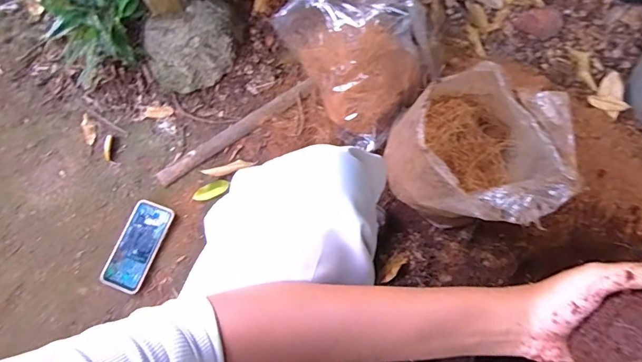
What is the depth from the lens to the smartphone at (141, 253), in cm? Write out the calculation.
Opposite edges: (157, 204), (116, 289)
True size parallel to the image plane ≈ 18.8 cm
Size in pixels = √((157 − 116)² + (289 − 204)²) = 94 px
Focal length ≈ 410 px
Distance from the camera = focal length × true size ÷ size in pixels = 410 × 18.8 ÷ 94 = 82.0 cm
